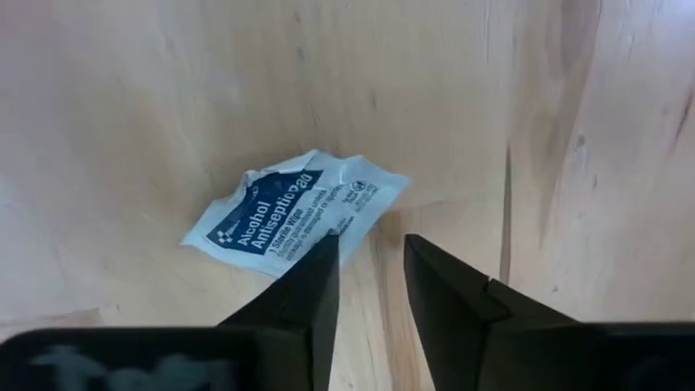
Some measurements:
the white packet at (319,194) side relative to gripper (left/right): left
the white packet at (319,194) depth from viewpoint (cm): 10
